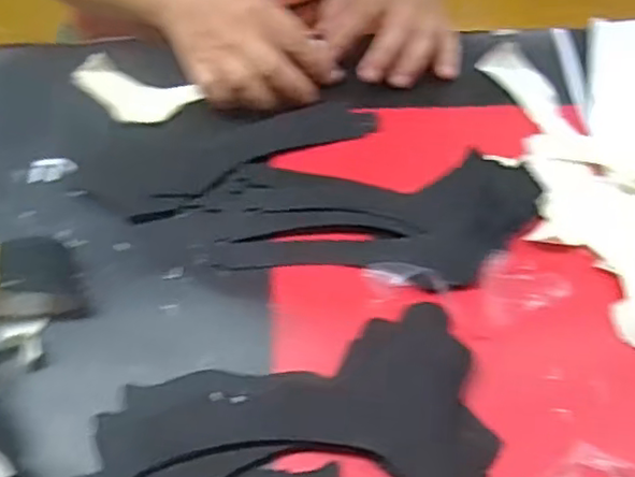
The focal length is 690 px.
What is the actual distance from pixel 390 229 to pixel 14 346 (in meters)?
0.23

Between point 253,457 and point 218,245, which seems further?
point 218,245

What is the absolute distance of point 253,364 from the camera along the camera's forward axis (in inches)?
15.18

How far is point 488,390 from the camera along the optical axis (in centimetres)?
37.6

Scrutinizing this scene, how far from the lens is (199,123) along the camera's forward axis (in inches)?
18.95

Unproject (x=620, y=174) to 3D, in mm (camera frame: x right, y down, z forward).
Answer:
(201, -42, 456)

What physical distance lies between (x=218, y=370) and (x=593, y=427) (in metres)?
0.21

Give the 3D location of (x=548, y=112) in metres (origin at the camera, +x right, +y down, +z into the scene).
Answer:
(0.164, -0.090, 0.491)

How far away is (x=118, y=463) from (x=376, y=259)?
0.606 ft

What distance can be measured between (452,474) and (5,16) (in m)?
1.53

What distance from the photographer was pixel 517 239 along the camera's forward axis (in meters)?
0.43

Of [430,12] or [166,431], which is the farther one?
[430,12]

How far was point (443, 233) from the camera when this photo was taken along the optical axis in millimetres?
421

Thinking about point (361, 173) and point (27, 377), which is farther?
point (361, 173)

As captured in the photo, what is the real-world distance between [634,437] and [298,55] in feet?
1.03

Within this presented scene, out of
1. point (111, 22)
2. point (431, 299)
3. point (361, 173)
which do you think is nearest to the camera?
point (431, 299)

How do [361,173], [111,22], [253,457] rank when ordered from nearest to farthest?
[253,457] → [361,173] → [111,22]

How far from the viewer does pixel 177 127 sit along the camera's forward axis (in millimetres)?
480

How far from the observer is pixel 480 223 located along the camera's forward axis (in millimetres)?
425

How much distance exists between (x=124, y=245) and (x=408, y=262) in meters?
0.17

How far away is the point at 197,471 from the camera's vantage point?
347 millimetres

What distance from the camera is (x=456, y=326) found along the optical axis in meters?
0.39

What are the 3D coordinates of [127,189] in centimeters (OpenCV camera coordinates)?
(-12.4, -3.2, 44.8)
